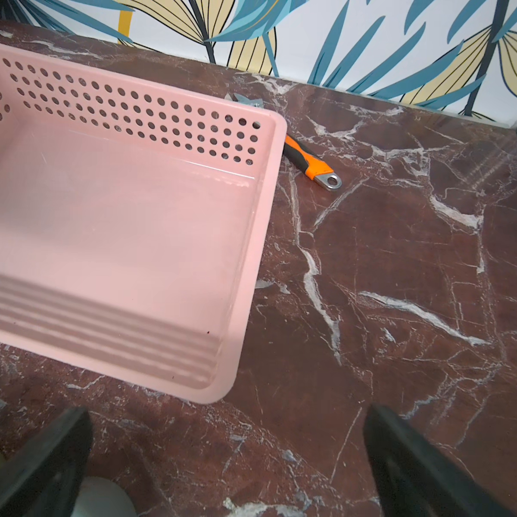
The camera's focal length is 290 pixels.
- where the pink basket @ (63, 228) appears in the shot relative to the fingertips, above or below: above
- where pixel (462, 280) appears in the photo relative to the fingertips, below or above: above
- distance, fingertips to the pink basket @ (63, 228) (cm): 28
